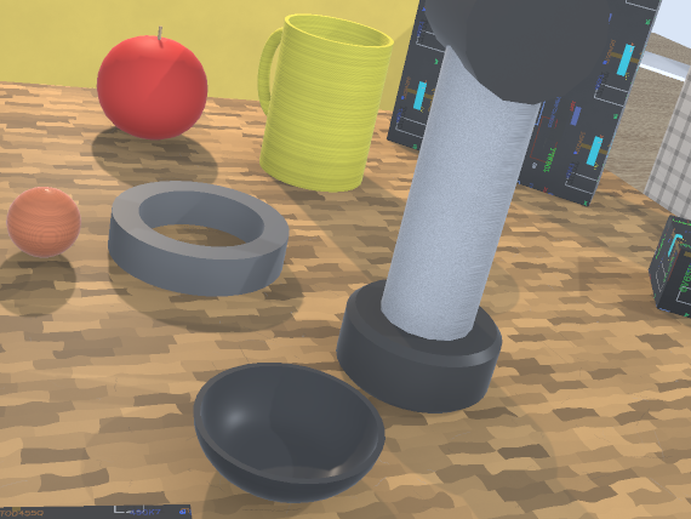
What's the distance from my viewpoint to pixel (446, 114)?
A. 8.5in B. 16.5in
B.
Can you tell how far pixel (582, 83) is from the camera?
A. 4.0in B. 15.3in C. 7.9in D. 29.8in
D.
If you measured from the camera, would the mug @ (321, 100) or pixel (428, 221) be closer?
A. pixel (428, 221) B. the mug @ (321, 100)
A.
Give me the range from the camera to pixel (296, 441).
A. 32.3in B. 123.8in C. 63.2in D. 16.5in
D.
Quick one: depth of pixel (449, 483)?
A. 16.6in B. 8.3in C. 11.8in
A.
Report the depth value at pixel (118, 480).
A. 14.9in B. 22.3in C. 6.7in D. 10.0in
A.
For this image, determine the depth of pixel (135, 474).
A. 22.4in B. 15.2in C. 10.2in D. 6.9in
B.
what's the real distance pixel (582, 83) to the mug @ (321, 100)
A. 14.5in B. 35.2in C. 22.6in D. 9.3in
D.
